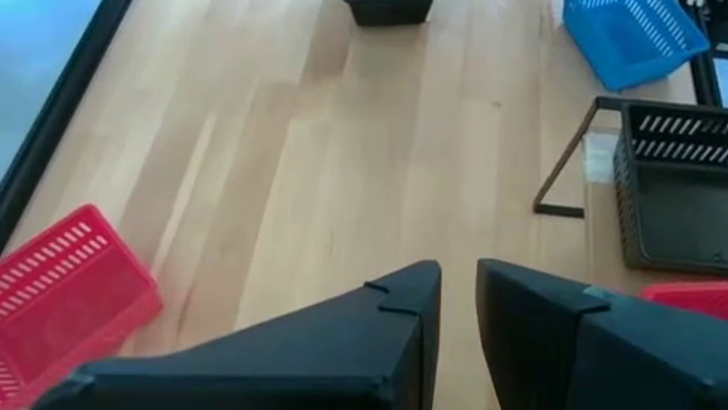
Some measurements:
[INFO] true distance the spot at column 150, row 59 to the spot at column 71, row 355: 35 cm
[INFO] the spot at column 365, row 20 camera depth: 58 cm
[INFO] distance from the spot at column 65, row 86 to the spot at column 579, row 44: 60 cm
[INFO] dist the spot at column 365, row 20 to the spot at column 506, row 177: 26 cm
[INFO] camera depth of the spot at column 65, row 86: 58 cm
[INFO] the spot at column 506, row 177 camera depth: 50 cm
